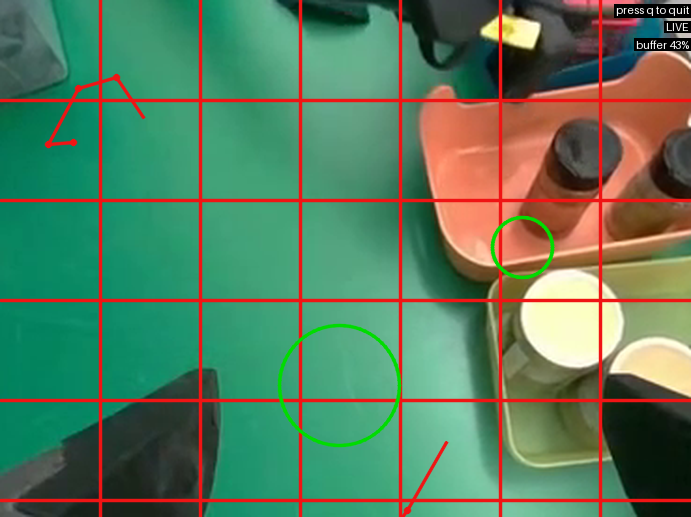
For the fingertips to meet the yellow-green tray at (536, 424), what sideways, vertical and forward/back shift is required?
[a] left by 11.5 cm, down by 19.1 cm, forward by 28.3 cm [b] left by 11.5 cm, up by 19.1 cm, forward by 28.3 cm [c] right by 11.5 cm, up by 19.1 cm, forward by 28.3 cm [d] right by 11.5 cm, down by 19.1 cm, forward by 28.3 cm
[d] right by 11.5 cm, down by 19.1 cm, forward by 28.3 cm

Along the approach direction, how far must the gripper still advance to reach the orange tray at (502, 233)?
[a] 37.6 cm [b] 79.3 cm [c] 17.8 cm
[a] 37.6 cm

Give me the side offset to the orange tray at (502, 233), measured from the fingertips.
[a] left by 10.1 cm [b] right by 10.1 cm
[b] right by 10.1 cm

